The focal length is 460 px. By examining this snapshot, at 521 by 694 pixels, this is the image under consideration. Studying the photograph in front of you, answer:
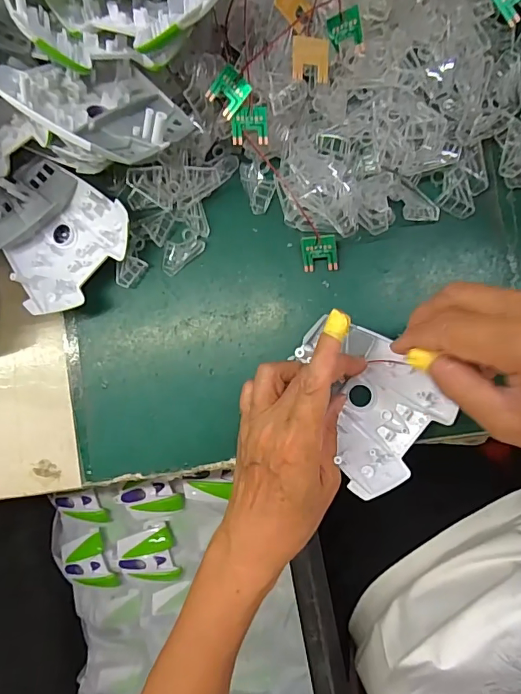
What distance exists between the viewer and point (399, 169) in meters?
0.317

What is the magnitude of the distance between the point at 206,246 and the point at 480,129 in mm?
207

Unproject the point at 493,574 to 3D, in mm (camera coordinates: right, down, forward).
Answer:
(191, 186, 375)

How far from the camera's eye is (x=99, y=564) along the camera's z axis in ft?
2.359

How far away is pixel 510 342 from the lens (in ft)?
0.638

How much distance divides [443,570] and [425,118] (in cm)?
36.1

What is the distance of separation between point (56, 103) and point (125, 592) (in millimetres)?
699

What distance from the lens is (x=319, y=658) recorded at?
370 mm

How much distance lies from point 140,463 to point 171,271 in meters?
0.154

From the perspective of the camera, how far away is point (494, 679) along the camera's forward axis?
29.7cm

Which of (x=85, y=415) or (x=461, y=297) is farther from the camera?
(x=85, y=415)

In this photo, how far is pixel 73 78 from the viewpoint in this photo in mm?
305

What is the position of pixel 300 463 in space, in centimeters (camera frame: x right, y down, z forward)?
(2.4, 6.9, 27.1)

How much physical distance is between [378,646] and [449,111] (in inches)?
17.01

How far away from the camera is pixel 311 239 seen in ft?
1.081

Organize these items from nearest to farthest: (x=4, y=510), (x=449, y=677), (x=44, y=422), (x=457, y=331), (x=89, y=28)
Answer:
(x=457, y=331) → (x=89, y=28) → (x=449, y=677) → (x=44, y=422) → (x=4, y=510)

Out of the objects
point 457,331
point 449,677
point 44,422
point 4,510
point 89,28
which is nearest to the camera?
point 457,331

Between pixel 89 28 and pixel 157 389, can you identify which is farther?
pixel 157 389

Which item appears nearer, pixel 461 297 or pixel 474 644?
pixel 461 297

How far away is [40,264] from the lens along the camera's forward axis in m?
0.360

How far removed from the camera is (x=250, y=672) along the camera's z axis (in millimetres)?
666

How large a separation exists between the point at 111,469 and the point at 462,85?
1.227 ft

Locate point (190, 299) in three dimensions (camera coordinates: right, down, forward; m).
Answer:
(-0.054, -0.037, 0.358)
